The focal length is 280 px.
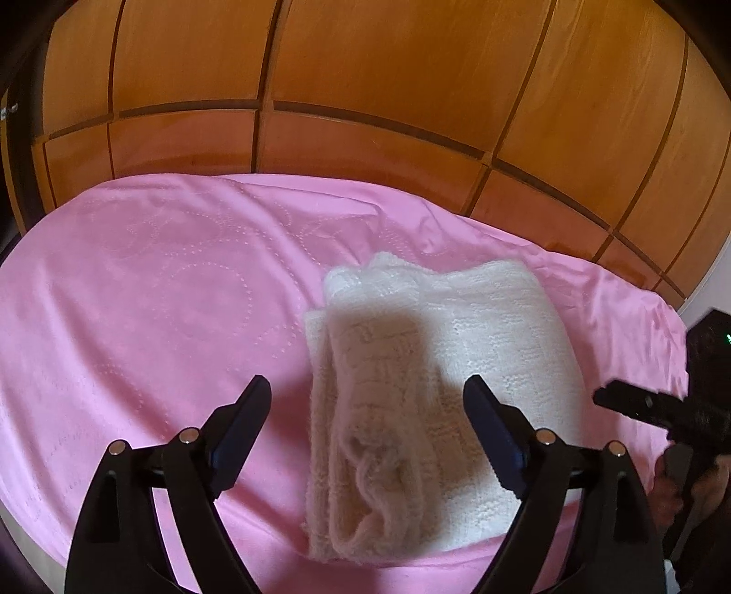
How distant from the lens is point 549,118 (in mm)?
302

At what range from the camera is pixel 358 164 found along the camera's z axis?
39.9cm

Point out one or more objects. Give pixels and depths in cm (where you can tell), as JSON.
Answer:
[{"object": "cream knitted garment", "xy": [457, 365]}, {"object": "pink bed sheet", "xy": [160, 297], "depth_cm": 21.9}]

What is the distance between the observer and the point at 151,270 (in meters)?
0.23

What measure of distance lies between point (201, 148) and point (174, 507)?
1.649 feet

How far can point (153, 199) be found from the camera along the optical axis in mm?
309

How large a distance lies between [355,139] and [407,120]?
0.08 metres

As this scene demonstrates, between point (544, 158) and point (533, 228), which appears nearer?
point (544, 158)

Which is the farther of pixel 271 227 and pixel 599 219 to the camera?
pixel 599 219

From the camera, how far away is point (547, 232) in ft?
1.51

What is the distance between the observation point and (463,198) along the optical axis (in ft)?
1.41

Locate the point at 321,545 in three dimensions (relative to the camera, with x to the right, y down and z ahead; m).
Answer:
(-0.025, 0.141, 0.119)

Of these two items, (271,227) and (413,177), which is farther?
(413,177)

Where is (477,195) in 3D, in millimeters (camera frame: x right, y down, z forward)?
(190, -185, 423)

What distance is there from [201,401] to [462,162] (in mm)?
454

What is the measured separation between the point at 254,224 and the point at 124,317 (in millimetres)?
190

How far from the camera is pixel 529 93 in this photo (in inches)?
11.07

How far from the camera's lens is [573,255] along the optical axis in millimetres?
488
